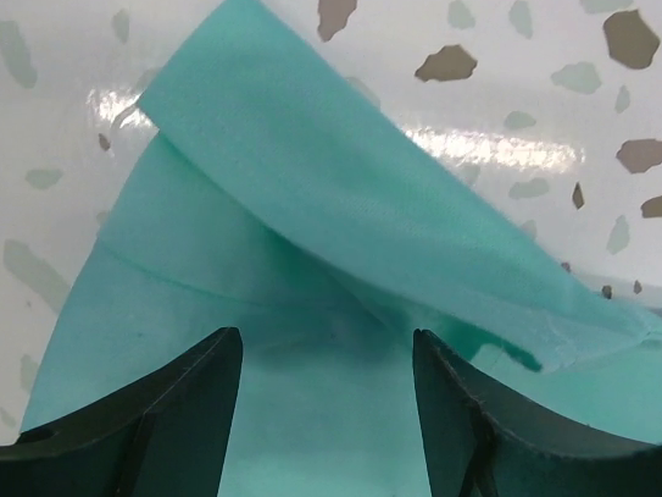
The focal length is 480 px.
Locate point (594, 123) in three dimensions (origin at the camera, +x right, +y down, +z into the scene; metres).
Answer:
(0.090, -0.042, 0.158)

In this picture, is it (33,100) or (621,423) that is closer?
(33,100)

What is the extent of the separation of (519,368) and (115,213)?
0.15 metres

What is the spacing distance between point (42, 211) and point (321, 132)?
0.310 ft

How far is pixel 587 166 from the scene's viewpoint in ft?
0.53

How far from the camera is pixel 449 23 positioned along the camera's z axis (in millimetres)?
150

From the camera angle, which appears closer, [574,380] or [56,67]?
[56,67]

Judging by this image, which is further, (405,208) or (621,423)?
(621,423)

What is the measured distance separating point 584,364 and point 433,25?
0.13 meters

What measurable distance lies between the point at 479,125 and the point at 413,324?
71 mm

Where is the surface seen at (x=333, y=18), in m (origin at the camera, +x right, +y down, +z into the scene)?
(0.001, -0.071, 0.148)

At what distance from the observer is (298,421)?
178mm

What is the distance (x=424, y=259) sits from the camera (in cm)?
15.8

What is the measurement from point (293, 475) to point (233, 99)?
139 mm

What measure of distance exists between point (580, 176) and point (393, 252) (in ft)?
0.23

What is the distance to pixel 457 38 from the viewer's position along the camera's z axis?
0.494 feet

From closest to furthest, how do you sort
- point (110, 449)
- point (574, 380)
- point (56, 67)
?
1. point (110, 449)
2. point (56, 67)
3. point (574, 380)

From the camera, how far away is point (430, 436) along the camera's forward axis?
115 mm

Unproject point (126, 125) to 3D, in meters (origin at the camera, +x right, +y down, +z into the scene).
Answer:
(-0.065, -0.039, 0.153)

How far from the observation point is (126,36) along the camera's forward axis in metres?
0.15

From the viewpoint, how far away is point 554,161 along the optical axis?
0.527ft

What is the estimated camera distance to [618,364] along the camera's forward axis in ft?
0.57

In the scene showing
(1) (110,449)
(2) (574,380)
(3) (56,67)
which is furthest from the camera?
(2) (574,380)
